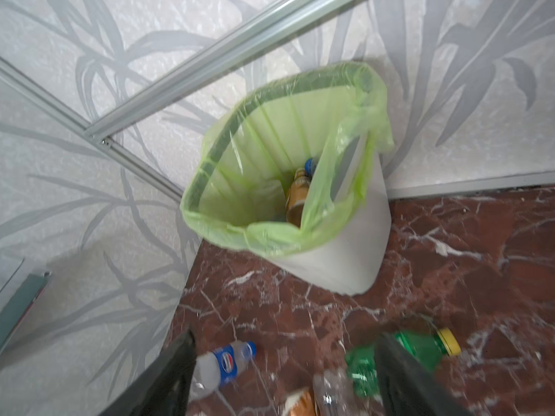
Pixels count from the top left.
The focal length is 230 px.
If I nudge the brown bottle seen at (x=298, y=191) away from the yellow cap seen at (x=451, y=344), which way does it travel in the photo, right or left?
Left.
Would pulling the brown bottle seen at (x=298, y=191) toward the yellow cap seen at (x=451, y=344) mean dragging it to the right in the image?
Yes.
